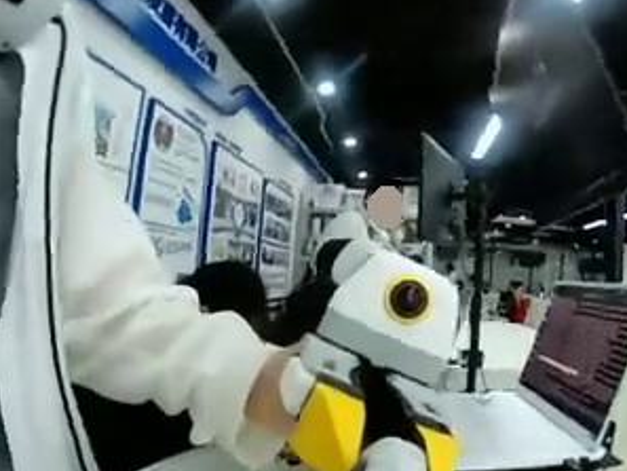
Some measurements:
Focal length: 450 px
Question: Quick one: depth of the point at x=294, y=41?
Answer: 306.3 centimetres

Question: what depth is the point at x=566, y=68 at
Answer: 48.7 centimetres

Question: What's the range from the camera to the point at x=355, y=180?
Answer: 513.7 centimetres

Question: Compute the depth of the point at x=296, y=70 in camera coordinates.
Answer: 344.4 centimetres

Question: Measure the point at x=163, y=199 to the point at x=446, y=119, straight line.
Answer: 282.8 centimetres

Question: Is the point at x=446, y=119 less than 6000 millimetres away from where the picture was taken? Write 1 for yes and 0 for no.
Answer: 1

